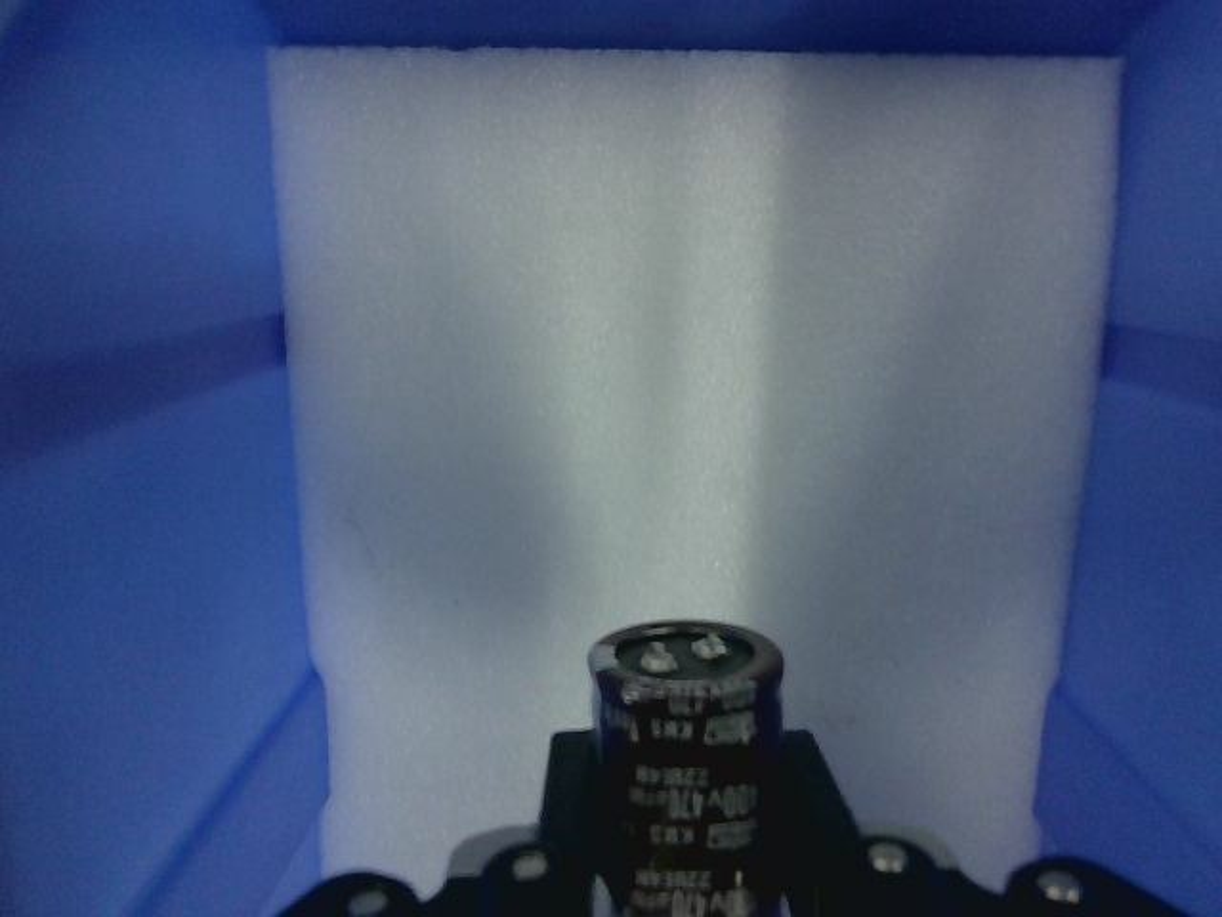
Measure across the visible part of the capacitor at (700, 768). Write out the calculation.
Actual span ≈ 2.7 cm
Edges: (598, 768), (778, 768)
Apparent span = 778 - 598 = 180 px
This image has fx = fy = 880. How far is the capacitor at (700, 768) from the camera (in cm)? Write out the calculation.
Depth = focal length * actual span / apparent span = 880 * 2.7 / 180 = 13.2 cm
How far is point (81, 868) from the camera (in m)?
0.137
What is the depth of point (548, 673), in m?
0.220
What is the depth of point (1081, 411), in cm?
20.4
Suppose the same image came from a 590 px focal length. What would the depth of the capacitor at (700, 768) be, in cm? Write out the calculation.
Depth = focal length * actual span / apparent span = 590 * 2.7 / 180 = 8.8 cm
